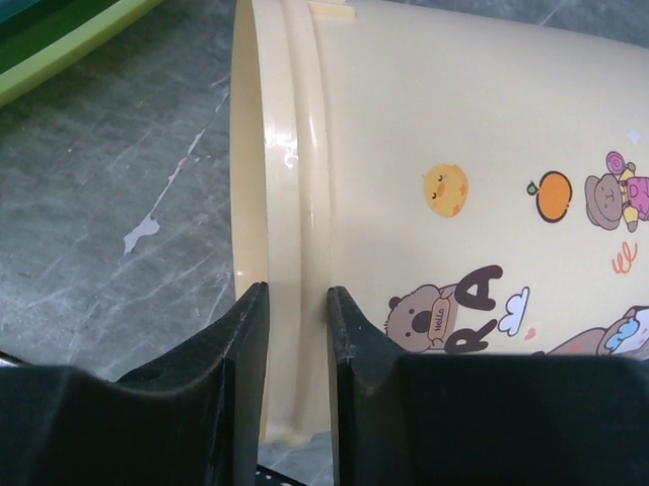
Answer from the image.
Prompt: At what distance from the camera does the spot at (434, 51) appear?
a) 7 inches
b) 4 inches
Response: a)

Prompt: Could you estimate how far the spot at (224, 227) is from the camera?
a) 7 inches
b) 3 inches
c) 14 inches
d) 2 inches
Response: c)

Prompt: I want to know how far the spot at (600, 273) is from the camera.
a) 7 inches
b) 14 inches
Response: a)

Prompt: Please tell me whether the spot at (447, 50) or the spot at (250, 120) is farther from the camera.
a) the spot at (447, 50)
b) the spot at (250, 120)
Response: b)

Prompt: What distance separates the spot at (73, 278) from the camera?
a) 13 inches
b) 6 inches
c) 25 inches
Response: a)

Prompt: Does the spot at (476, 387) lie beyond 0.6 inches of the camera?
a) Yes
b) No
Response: a)

